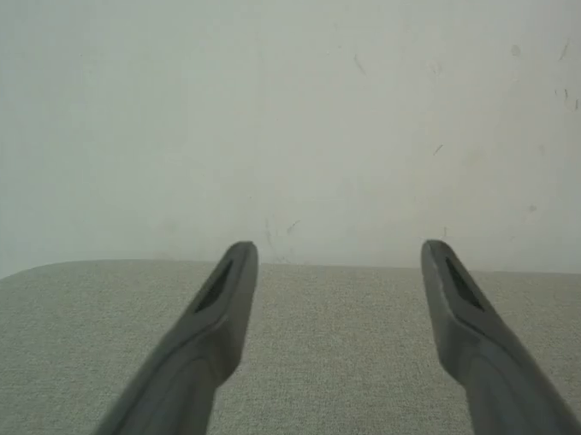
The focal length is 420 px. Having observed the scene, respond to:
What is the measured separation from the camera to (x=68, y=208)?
0.681m

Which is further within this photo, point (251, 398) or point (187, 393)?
point (251, 398)

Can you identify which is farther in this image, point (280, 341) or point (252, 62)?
point (252, 62)

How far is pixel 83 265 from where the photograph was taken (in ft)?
1.784

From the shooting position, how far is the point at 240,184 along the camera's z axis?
62.8 centimetres

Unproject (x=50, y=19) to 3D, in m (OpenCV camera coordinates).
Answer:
(-0.301, -0.251, 0.574)

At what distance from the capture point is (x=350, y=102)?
0.561 metres

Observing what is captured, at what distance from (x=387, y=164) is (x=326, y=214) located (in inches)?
4.60

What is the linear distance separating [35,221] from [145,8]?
1.205 ft

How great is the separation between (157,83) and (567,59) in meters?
0.541

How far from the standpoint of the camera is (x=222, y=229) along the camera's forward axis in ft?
2.170

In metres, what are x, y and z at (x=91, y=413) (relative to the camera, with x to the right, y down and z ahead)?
(-0.134, 0.133, 0.302)

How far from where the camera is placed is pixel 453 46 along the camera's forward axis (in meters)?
0.513

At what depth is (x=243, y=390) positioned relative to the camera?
305mm

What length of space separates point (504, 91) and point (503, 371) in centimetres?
55.7

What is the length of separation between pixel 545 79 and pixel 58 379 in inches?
24.27

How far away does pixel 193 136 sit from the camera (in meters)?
0.609

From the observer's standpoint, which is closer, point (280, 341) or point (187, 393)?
point (187, 393)

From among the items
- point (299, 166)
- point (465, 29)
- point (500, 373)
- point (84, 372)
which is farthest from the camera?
point (299, 166)

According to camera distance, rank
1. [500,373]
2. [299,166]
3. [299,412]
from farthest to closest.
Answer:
1. [299,166]
2. [299,412]
3. [500,373]

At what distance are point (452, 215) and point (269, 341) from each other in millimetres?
372

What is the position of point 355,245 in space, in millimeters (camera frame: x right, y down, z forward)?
(100, 44, 642)

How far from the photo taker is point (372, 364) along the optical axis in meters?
0.320
